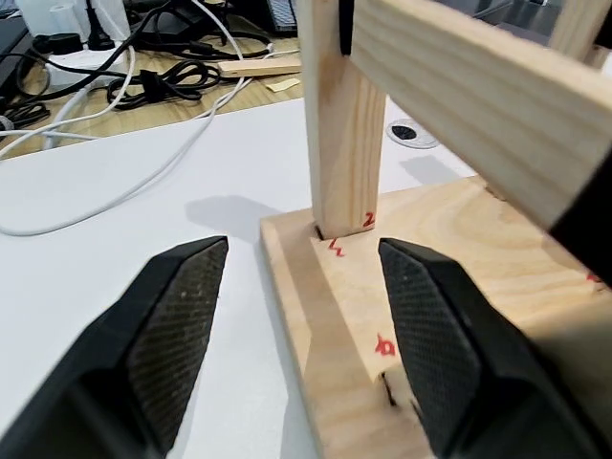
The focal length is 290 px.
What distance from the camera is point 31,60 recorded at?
1.248 ft

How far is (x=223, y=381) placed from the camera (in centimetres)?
14.3

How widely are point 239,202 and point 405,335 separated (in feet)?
0.58

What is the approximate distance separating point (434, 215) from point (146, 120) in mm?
309

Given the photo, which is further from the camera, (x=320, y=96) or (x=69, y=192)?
(x=69, y=192)

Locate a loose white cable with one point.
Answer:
(95, 210)

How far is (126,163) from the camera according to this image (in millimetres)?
254

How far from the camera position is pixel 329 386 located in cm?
12.8

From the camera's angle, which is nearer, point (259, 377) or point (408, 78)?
point (408, 78)

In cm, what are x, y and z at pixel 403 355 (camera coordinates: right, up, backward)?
(2.8, -3.4, -8.3)

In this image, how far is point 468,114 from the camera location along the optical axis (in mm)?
63

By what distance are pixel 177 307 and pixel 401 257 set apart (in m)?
0.06

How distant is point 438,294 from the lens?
0.210 ft

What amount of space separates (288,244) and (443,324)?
12.4 cm

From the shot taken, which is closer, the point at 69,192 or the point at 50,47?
the point at 69,192

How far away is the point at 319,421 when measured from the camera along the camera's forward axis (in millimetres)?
121

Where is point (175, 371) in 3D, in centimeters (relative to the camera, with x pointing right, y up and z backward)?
(-3.0, -3.1, -6.7)

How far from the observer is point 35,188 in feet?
0.75
